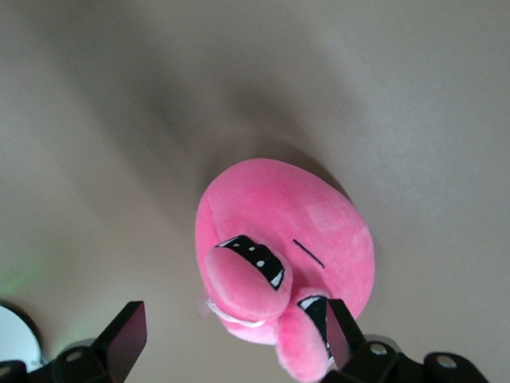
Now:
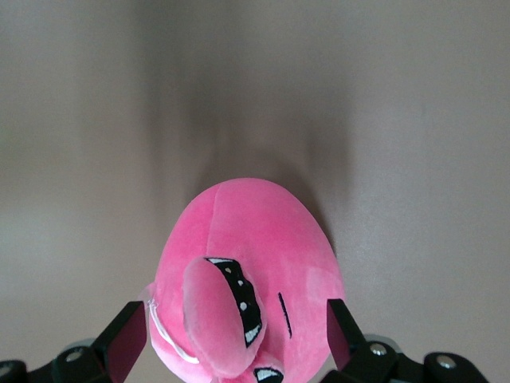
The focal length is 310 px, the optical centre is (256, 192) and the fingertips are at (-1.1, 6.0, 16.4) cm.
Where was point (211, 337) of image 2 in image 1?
[241, 296]
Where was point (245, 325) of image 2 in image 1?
[268, 276]
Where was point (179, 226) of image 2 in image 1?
[196, 235]
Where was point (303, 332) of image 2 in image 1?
[332, 258]
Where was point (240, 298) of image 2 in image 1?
[255, 259]
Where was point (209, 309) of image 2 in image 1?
[230, 278]
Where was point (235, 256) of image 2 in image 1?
[242, 232]
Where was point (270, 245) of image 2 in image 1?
[265, 208]
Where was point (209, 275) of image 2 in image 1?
[220, 256]
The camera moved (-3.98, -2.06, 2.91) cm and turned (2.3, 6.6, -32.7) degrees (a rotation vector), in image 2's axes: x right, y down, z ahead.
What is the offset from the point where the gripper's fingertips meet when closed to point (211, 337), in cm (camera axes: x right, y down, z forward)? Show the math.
Same point in image 1: (241, 296)
Lens distortion: small
Without the rotation = (241, 296) rotated by (-2.3, -6.6, 32.7) degrees = (147, 276)
Disparity in x = 147 - 211 = -64 px
Pixels from centre = 147 - 256 = -109 px
Depth = (focal length * move right - pixels from centre * move ahead) / disparity = (310 * (-3.98) - (-109) * 2.91) / (-64) = (-1233.8 - (-317.19)) / (-64) = -916.61 / (-64) = 14.3 cm
Right of the camera = (x - centre x) * depth / focal length = (211 - 256) * 14.3 / 310 = -2.1 cm
Down from the camera = (y - centre y) * depth / focal length = (337 - 192) * 14.3 / 310 = 6.7 cm
Offset = (right, down, depth) - fingertips = (-2.1, 6.7, 14.3) - (-1.1, 6.0, 16.4) = (-1.0, 0.7, -2.1) cm
If I closed now, would that point be between the fingertips? yes
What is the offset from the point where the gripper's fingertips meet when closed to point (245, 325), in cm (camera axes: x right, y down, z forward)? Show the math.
Same point in image 1: (268, 276)
Lens distortion: small
Without the rotation = (268, 276) rotated by (-2.3, -6.6, 32.7) degrees = (182, 273)
Disparity in x = 182 - 245 = -63 px
Pixels from centre = 182 - 256 = -74 px
Depth = (focal length * move right - pixels from centre * move ahead) / disparity = (310 * (-3.98) - (-74) * 2.91) / (-63) = (-1233.8 - (-215.34)) / (-63) = -1018.46 / (-63) = 16.2 cm
Right of the camera = (x - centre x) * depth / focal length = (245 - 256) * 16.2 / 310 = -0.6 cm
Down from the camera = (y - centre y) * depth / focal length = (325 - 192) * 16.2 / 310 = 7.0 cm
Offset = (right, down, depth) - fingertips = (-0.6, 7.0, 16.2) - (-1.1, 6.0, 16.4) = (0.5, 1.0, -0.2) cm
If I closed now, would that point be between the fingertips? maybe
